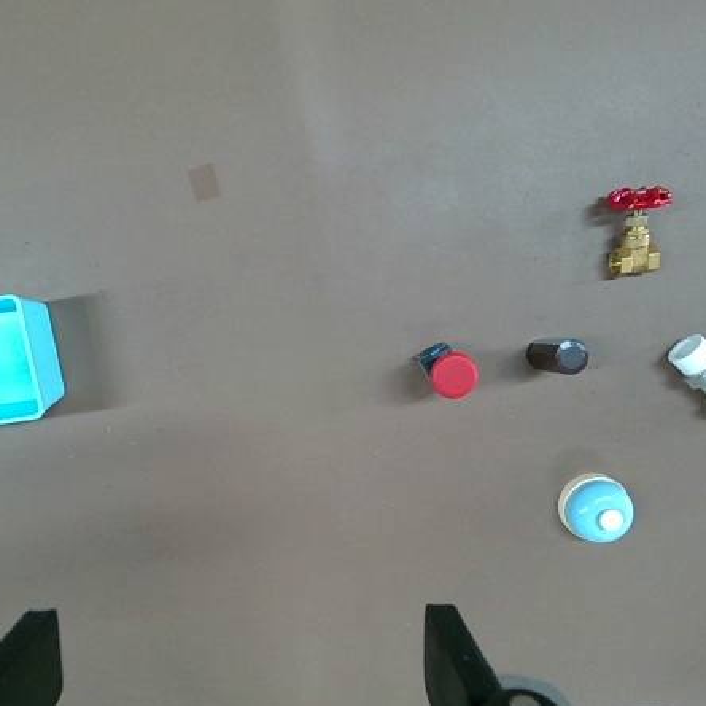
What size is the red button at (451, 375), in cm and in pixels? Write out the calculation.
Actual size ≈ 3.9 cm
Opposite edges: (430, 375), (477, 375)
Size in pixels = 477 - 430 = 47 px
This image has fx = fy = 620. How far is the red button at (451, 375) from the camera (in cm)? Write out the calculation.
Depth = focal length × actual size / size in pixels = 620 × 3.9 / 47 = 51.4 cm
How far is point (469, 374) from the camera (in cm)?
50.7
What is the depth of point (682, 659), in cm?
61.8
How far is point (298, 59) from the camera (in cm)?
54.3
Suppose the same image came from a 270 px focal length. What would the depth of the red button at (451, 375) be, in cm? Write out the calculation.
Depth = focal length × actual size / size in pixels = 270 × 3.9 / 47 = 22.4 cm
